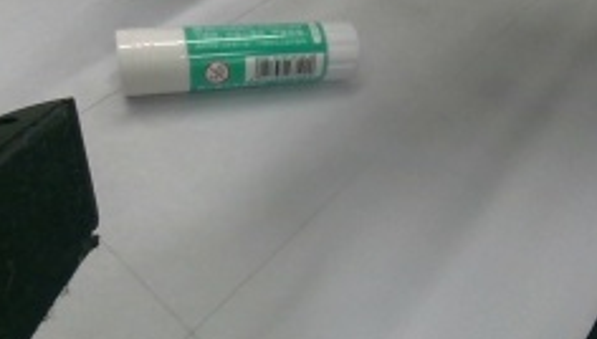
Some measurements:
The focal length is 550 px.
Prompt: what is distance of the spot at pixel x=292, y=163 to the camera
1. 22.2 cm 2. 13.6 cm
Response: 1. 22.2 cm

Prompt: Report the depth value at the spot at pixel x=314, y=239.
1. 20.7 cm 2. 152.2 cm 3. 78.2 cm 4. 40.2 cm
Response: 1. 20.7 cm

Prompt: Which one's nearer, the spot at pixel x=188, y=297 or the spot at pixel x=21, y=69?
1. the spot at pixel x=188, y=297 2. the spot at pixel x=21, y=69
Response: 1. the spot at pixel x=188, y=297

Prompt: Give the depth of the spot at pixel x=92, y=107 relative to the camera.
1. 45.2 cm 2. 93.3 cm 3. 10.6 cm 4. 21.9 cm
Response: 4. 21.9 cm

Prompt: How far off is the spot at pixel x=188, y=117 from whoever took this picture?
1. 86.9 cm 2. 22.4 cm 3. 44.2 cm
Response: 2. 22.4 cm

